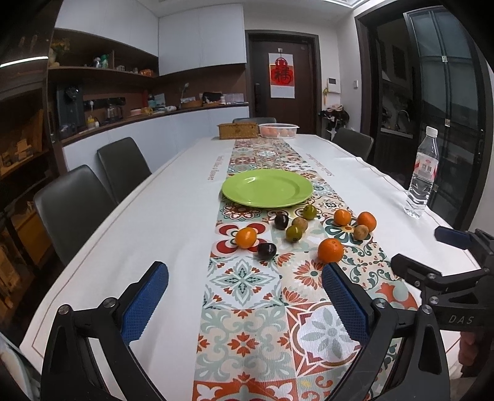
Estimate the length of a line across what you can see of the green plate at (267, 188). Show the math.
True size: about 21.8 cm
Opposite edges: (221, 188), (313, 188)
Size in the image = 313 - 221 = 92 px
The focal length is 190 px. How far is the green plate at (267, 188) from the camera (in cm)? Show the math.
Distance from the camera = focal length * true size / size in the image = 190 * 21.8 / 92 = 45.0 cm
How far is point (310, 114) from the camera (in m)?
2.308
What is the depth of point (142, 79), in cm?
152.0
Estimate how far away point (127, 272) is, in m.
0.249
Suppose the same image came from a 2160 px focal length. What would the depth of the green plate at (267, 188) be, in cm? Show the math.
Distance from the camera = focal length * true size / size in the image = 2160 * 21.8 / 92 = 511.8 cm
